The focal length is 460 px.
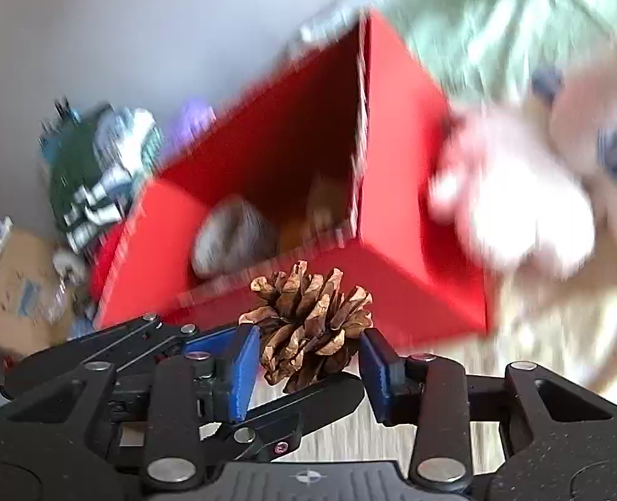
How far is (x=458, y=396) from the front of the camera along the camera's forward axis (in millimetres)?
79

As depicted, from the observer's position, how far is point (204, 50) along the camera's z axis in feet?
2.686

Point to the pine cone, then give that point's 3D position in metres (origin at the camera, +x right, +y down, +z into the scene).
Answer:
(310, 319), at (0.001, 0.020, 0.135)

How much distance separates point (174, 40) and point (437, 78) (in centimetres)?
59.8

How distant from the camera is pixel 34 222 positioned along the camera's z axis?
1554mm

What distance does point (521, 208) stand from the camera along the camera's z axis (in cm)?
19.4

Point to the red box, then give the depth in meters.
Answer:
(409, 205), 0.225 meters

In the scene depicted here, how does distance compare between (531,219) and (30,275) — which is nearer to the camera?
(531,219)

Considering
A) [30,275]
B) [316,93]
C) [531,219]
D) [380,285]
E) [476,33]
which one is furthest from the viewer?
[30,275]

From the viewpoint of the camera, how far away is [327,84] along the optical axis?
1.122 ft

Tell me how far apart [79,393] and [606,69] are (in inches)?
10.79

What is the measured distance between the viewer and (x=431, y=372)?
91 millimetres

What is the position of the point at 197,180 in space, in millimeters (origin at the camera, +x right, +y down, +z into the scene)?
(-114, -72, 463)

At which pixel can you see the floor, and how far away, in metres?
(20,279), 1.158 metres

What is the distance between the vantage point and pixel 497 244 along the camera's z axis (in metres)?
0.195

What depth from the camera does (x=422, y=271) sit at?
216 mm

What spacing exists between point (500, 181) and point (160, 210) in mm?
348

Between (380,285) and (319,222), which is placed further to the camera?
(319,222)

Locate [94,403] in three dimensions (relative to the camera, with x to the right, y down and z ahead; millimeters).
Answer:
(-38, 28, 72)

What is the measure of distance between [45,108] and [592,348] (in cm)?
123.1
